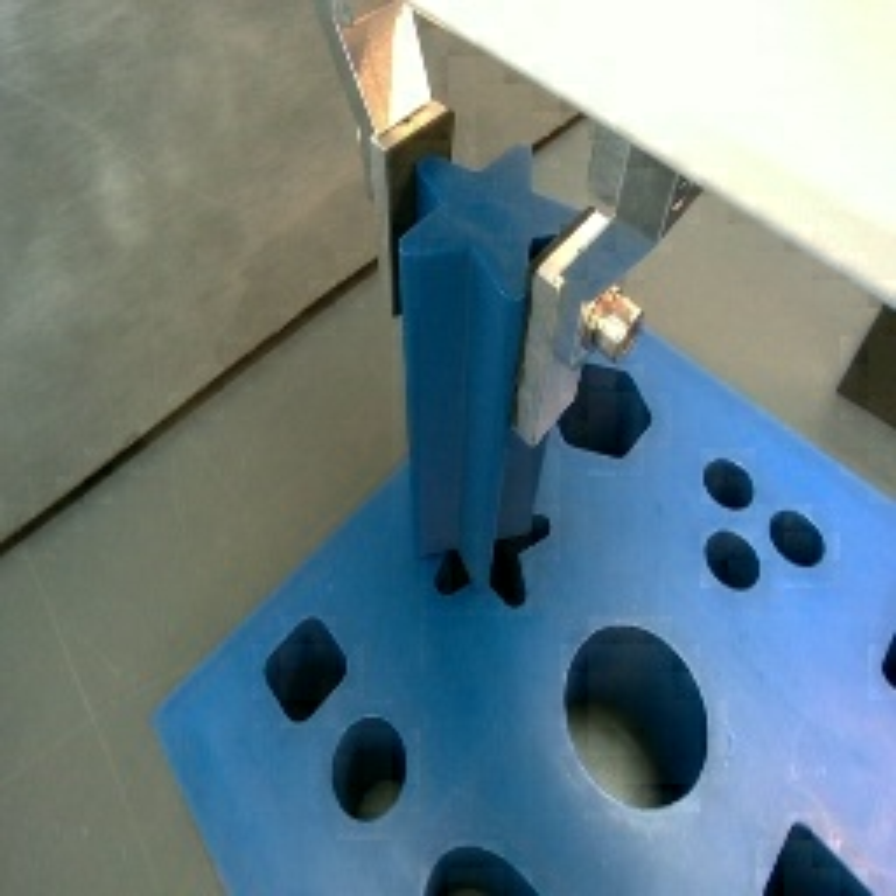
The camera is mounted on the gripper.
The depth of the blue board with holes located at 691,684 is 17.4 cm.
